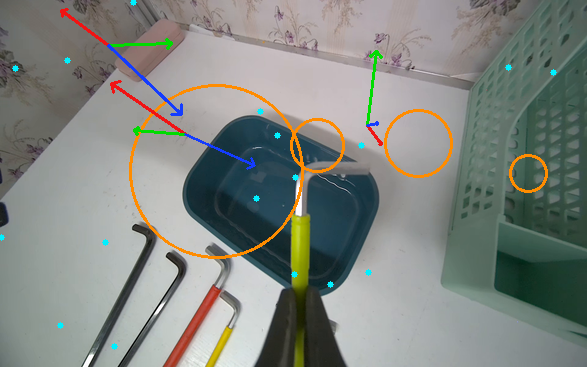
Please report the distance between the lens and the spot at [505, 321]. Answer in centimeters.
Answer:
~24.2cm.
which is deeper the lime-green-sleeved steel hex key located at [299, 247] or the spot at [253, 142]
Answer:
The spot at [253, 142].
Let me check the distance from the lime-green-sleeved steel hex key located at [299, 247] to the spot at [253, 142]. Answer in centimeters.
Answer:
~30.4cm.
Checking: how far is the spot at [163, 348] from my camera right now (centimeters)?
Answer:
~27.6cm.
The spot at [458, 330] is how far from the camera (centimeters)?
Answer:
~24.4cm.
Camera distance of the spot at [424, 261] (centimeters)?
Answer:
~27.4cm.
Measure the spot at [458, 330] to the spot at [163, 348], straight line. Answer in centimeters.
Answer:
~37.5cm.
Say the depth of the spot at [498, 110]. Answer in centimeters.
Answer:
~25.2cm.
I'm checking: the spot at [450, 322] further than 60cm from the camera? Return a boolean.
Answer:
False
